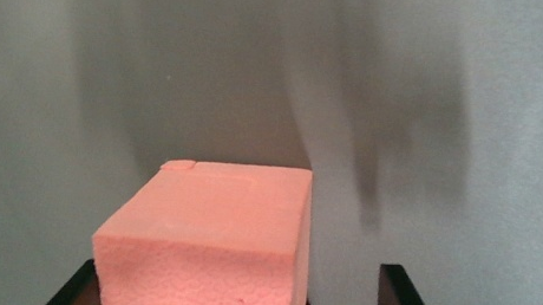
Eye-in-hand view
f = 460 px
Q: Where do I need to move, side to side and up and down, to be pointing at the orange block seen at x=202, y=257?
A: 1.0 centimetres to the left and 2.5 centimetres up.
